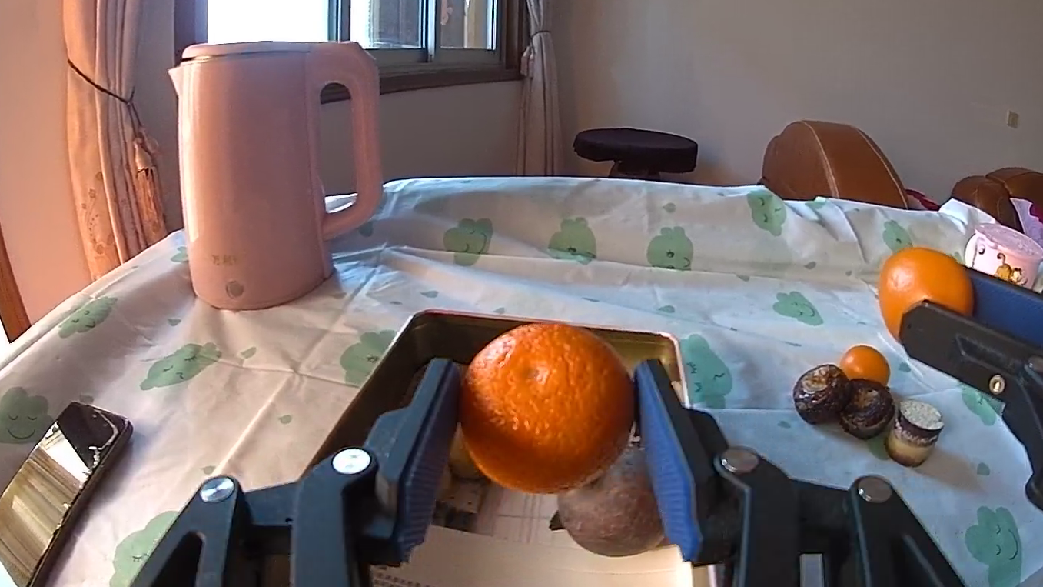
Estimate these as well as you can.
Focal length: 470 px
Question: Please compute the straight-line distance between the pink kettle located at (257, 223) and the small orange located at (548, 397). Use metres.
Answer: Somewhere around 0.320 metres.

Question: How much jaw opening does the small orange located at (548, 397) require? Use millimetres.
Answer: Best guess: 42 millimetres.

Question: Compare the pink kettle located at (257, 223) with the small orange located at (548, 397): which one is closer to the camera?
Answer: The small orange sits closer.

